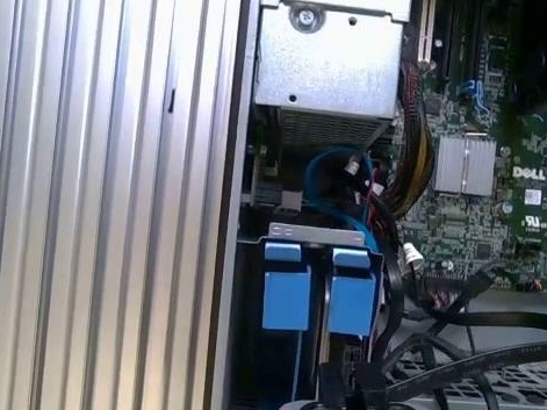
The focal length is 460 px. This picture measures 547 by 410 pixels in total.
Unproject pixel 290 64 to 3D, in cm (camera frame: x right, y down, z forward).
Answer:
(0.8, -6.0, 20.2)

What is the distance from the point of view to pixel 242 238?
8.31 inches

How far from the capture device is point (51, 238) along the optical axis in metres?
0.365

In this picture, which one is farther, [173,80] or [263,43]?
[173,80]

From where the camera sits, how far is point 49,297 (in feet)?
1.188

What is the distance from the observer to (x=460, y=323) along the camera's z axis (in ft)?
1.060

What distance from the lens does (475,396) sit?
26.9cm

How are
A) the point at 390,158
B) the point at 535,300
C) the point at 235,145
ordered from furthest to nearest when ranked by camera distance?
the point at 535,300 > the point at 390,158 > the point at 235,145

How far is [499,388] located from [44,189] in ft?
1.185

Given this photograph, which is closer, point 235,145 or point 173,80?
point 235,145

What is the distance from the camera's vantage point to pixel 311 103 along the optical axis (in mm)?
201

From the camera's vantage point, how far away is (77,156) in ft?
1.211

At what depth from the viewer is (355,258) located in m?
0.202

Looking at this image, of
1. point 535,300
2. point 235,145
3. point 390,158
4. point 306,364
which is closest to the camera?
point 235,145

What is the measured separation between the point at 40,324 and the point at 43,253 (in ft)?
0.180

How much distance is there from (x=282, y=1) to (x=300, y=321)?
140mm

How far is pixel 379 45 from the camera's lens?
0.202m

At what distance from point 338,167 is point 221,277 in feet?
0.384

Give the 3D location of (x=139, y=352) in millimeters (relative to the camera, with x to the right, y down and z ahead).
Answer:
(-104, 115, 359)

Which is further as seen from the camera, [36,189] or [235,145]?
[36,189]

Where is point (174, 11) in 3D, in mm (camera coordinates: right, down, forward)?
(-77, -151, 378)

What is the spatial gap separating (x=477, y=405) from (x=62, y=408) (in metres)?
0.305

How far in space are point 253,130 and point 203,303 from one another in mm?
181
